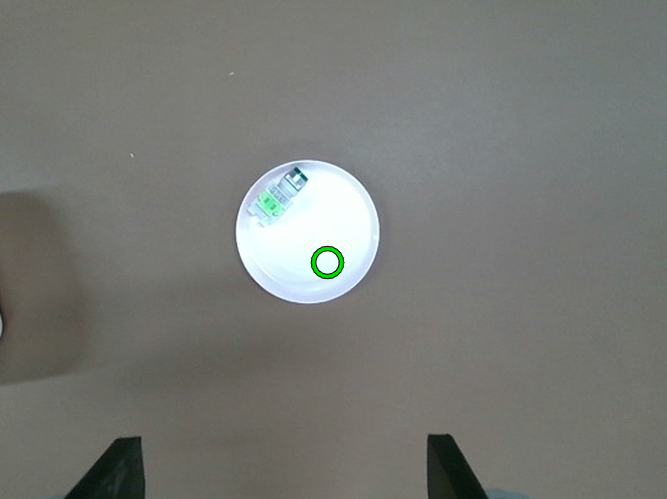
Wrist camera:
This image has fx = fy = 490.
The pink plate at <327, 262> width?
Around 185 mm, I'd say.
